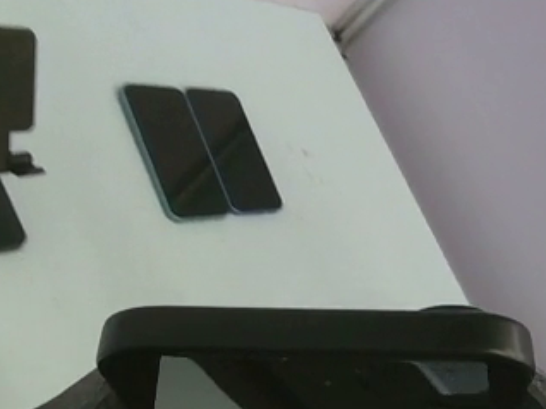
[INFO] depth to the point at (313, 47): 36.2 in
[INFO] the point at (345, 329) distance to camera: 4.3 in
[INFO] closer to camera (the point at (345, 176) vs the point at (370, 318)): the point at (370, 318)
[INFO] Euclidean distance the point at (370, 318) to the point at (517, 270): 32.7 in
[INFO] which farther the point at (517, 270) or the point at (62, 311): the point at (517, 270)
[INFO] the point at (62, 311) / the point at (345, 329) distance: 16.8 in
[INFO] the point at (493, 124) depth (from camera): 34.9 in
